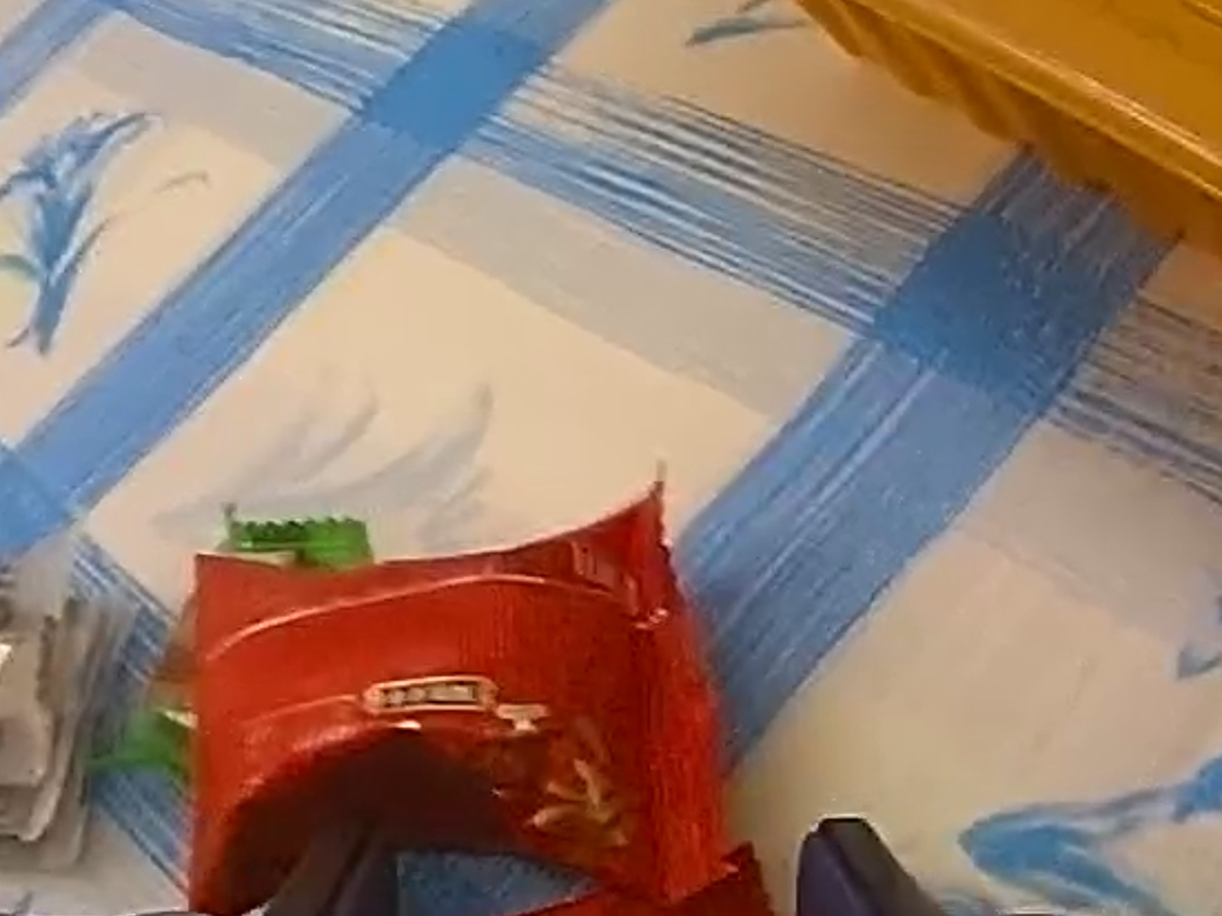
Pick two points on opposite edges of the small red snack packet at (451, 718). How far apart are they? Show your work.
True size ≈ 5.8 cm
Opposite edges: (199, 745), (710, 692)
Size in the image = √((710 - 199)² + (745 - 692)²) = 514 px
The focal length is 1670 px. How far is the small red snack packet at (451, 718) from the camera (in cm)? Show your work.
Distance from the camera = focal length · true size / size in the image = 1670 · 5.8 / 514 = 18.8 cm
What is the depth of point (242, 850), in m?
0.176
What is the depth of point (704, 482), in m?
0.216
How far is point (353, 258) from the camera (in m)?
0.269
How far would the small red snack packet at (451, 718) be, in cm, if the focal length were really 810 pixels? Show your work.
Distance from the camera = focal length · true size / size in the image = 810 · 5.8 / 514 = 9.1 cm
